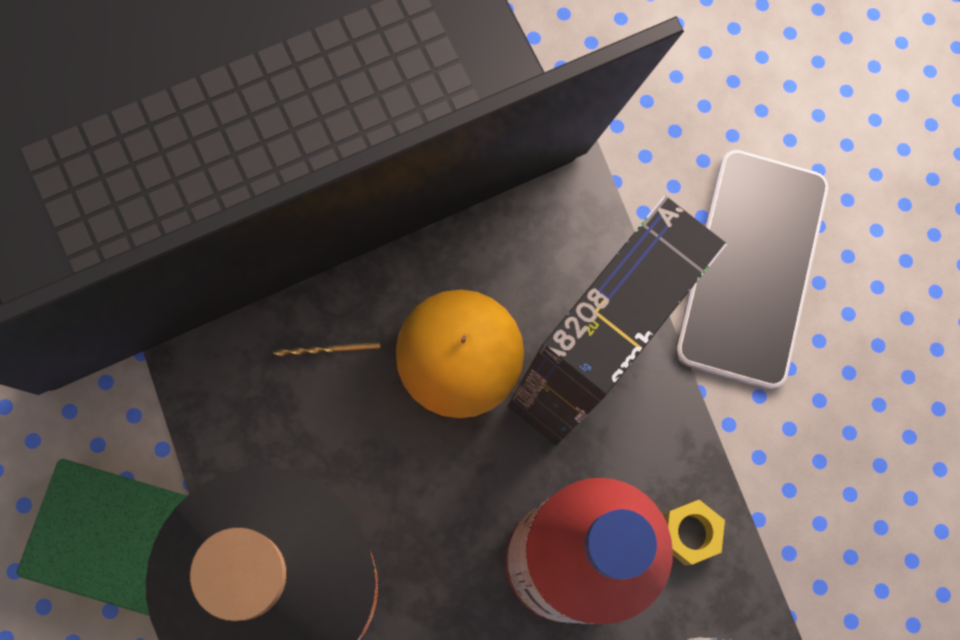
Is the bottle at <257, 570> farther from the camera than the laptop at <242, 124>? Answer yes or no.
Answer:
No.
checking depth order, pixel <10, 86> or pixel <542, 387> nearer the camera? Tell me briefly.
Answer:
The closer one is pixel <542, 387>.
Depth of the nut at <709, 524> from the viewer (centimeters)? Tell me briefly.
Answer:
Estimated at 73.2 centimeters.
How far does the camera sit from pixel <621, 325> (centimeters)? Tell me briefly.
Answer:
About 58.3 centimeters from the camera.
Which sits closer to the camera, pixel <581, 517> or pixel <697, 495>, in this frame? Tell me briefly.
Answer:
It's pixel <581, 517>.
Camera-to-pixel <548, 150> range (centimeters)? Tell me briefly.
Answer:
That's 70.9 centimeters.
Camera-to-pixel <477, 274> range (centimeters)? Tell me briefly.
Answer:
Roughly 77.0 centimeters.
